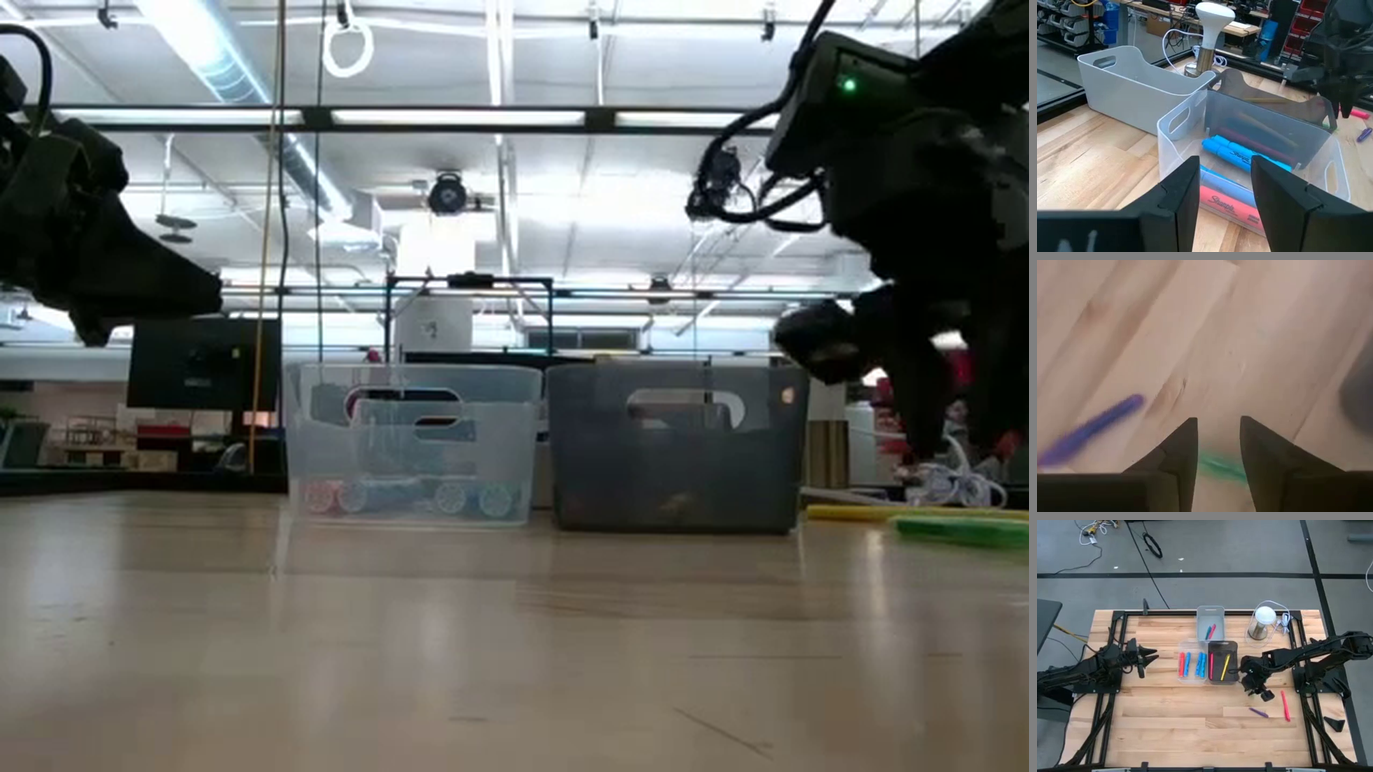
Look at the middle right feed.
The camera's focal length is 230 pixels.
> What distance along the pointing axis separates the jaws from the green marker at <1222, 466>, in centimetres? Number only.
2.6
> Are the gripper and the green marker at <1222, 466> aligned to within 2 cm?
no
